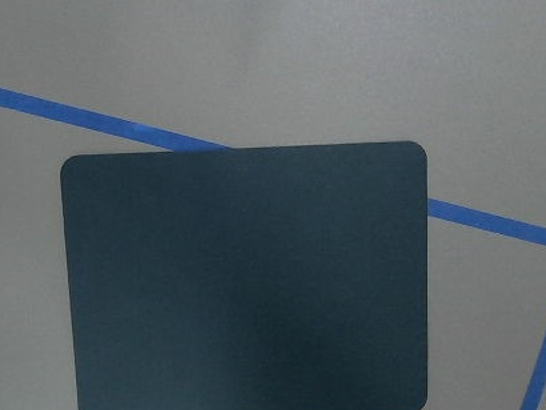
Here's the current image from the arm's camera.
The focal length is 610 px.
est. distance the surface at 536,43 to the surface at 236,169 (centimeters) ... 18
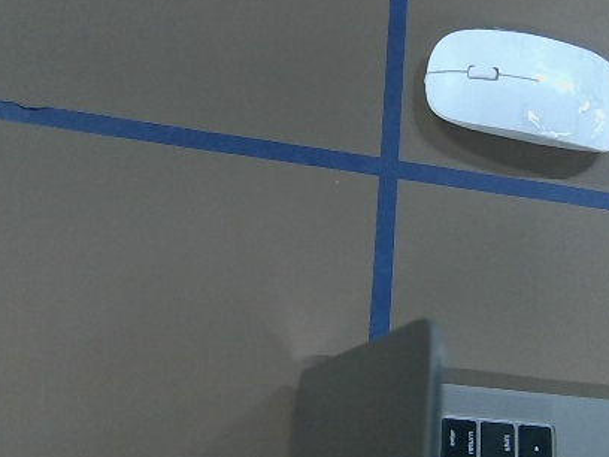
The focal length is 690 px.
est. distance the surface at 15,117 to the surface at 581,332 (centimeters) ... 30
